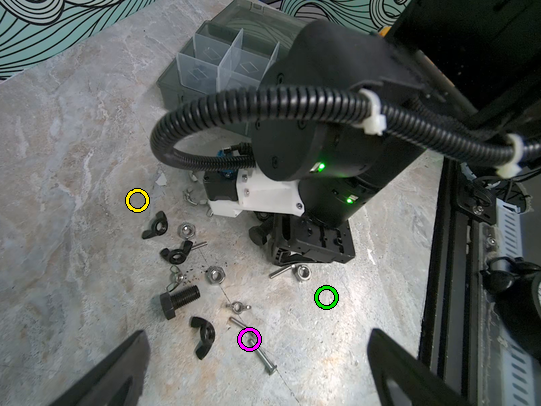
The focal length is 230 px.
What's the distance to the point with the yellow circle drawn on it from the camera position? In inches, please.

Looks like 11.9 inches.

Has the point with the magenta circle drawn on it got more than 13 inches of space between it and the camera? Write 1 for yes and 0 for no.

0

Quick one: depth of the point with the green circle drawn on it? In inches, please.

The point with the green circle drawn on it sits about 11.5 inches away.

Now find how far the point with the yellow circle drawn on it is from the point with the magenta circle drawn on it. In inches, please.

~8.6 inches

